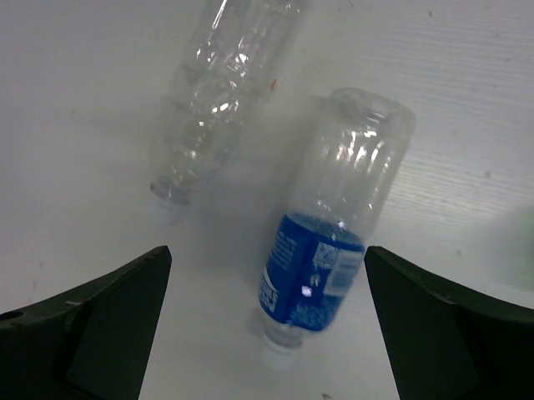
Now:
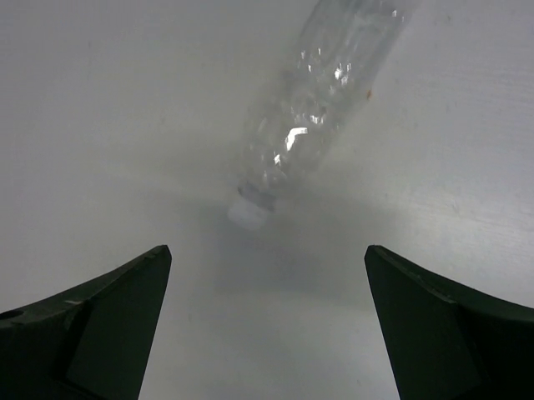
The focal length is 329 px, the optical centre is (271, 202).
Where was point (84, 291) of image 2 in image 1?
on the gripper
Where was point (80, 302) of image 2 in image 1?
on the gripper
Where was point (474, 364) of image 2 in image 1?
on the gripper
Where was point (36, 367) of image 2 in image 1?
on the gripper
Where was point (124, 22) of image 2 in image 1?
out of view
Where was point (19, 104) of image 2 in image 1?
out of view
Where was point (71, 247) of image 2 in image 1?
out of view
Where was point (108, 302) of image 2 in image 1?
on the gripper
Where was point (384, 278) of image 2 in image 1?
on the gripper
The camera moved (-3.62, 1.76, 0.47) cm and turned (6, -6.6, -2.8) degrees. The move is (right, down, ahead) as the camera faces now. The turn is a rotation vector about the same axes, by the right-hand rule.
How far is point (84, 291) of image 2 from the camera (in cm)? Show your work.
Match in image 1: it moves with the camera, so can't triangulate
Estimated depth ≈ 9.4 cm
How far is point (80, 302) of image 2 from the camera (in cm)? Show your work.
Match in image 1: it moves with the camera, so can't triangulate
Estimated depth ≈ 8.5 cm
